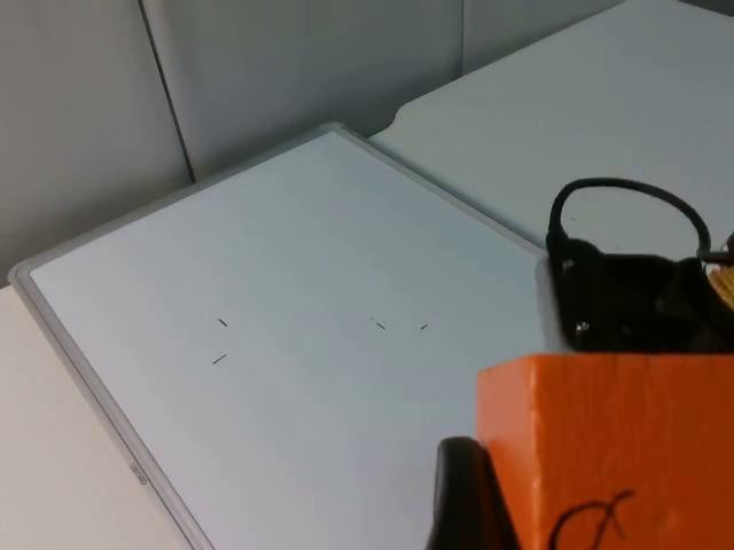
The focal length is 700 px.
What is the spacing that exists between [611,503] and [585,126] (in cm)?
79.5

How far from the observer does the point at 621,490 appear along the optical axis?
0.086m

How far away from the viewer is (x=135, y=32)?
671 millimetres

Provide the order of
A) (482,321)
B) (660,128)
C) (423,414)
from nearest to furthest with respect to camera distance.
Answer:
(423,414) < (482,321) < (660,128)

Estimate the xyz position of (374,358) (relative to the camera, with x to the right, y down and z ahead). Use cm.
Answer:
(0.3, 5.7, 56.6)

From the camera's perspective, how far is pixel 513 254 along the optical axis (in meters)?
0.647

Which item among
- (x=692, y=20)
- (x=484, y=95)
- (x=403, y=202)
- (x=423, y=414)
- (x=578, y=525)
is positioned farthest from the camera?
(x=692, y=20)

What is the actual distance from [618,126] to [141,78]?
1.718 ft

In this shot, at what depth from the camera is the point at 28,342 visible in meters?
0.619

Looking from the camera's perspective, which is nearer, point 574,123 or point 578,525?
point 578,525

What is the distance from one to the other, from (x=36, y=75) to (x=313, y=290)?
1.040 ft

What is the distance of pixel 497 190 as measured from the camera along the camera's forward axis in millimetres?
740

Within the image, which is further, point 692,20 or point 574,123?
point 692,20

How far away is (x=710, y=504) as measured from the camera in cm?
8.6

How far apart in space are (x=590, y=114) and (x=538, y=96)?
0.072 m

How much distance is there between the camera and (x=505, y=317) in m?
0.590

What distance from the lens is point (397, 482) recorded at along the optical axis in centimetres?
48.4

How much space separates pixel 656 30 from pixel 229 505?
0.868 meters

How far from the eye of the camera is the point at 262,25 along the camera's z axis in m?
0.743

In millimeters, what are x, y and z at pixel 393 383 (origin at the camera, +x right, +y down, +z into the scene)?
(18, 74, 546)

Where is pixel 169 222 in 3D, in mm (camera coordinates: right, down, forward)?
(-206, -66, 722)

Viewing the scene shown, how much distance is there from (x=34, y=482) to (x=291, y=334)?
0.717 feet
